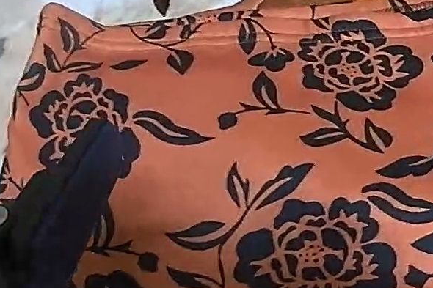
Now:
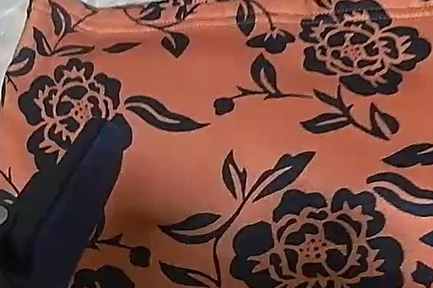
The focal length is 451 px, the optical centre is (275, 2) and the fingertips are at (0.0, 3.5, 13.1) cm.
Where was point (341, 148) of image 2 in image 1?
[338, 160]
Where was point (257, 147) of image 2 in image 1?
[259, 159]
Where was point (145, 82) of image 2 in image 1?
[152, 98]
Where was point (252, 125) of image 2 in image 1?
[254, 139]
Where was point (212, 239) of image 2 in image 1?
[217, 246]
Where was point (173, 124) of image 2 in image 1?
[179, 138]
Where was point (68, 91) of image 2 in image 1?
[78, 105]
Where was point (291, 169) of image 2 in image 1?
[291, 180]
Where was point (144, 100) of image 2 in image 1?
[152, 115]
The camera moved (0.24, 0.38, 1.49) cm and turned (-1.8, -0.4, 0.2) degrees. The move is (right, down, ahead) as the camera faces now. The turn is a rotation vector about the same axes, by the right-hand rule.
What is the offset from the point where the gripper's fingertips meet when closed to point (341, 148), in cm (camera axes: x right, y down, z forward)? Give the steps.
Match in image 1: (338, 160)
Lens distortion: small
With the camera's turn undone = (338, 160) rotated by (1.8, 0.4, -0.2) degrees = (341, 144)
Disparity in y = 144 - 148 = -4 px, too small to triangulate
Estimated depth ~ 20.4 cm
Right of the camera ~ 3.1 cm
Down from the camera ~ 6.9 cm
From the fingertips = (right, down, depth) - fingertips = (3.1, 6.9, 20.4) - (0.0, 3.5, 13.1) = (3.1, 3.4, 7.3) cm
Would closing now pinch that exact spot? no
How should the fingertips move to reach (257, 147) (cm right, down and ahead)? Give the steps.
Match in image 1: (259, 159)
Lens distortion: small
With the camera's turn undone = (259, 159) rotated by (1.8, 0.4, -0.2) degrees = (263, 143)
Disparity in x = 263 - 257 = 6 px, too small to triangulate
Estimated depth ~ 20.8 cm
Right of the camera ~ -0.8 cm
Down from the camera ~ 7.0 cm
From the fingertips = (right, down, depth) - fingertips = (-0.8, 7.0, 20.8) - (0.0, 3.5, 13.1) = (-0.8, 3.5, 7.7) cm
Would closing now pinch that exact spot? no
